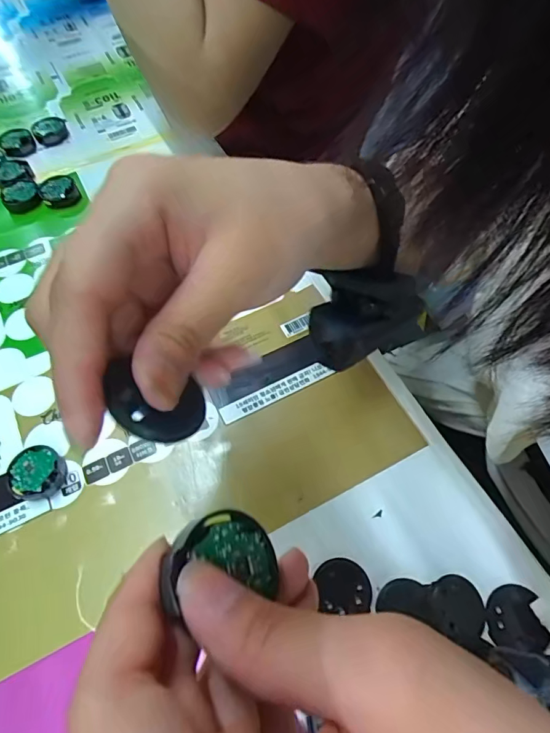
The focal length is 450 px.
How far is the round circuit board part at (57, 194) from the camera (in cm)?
37.2
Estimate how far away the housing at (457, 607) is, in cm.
21.8
